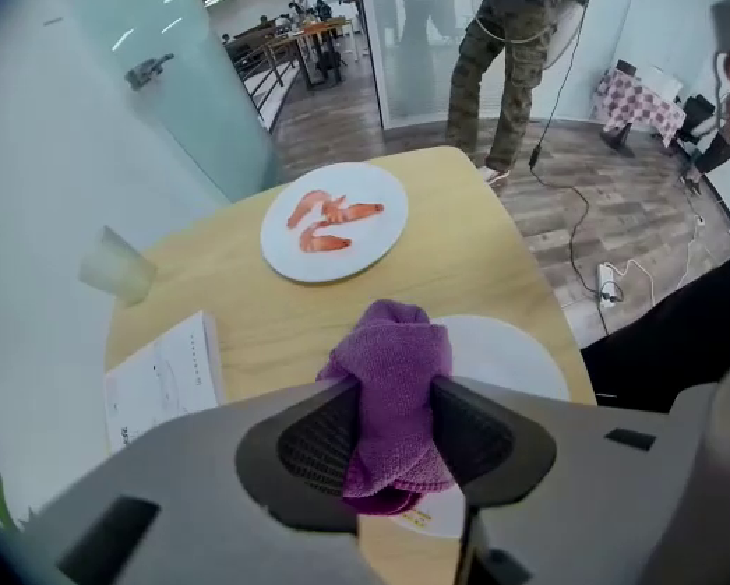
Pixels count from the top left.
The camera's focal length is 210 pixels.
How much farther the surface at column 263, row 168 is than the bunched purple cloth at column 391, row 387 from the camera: 112 cm.
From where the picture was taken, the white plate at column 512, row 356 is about 12 cm away.
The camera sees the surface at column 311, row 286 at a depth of 18 cm.
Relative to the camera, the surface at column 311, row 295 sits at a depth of 18 cm.
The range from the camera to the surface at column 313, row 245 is 19 cm.
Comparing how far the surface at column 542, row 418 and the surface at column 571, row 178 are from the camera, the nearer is the surface at column 542, row 418.
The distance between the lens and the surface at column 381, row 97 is 117 cm.
